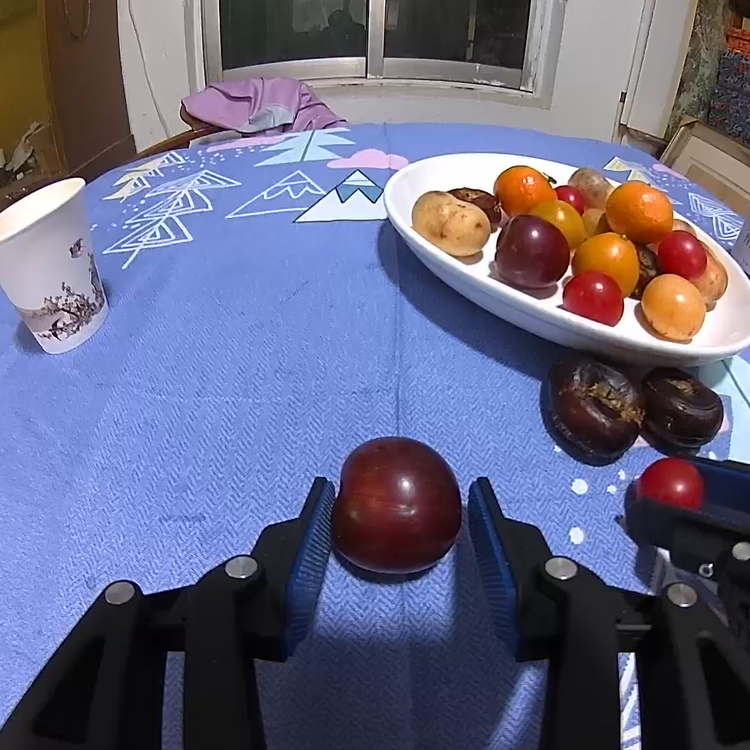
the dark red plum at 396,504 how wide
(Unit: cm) Around 3.6 cm
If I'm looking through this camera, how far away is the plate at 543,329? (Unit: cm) Around 16.4 cm
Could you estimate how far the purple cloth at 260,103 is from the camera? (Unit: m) Around 0.791 m
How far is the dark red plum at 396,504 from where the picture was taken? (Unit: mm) Around 106 mm
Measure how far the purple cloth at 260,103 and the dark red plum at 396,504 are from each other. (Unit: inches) Around 41.5 in
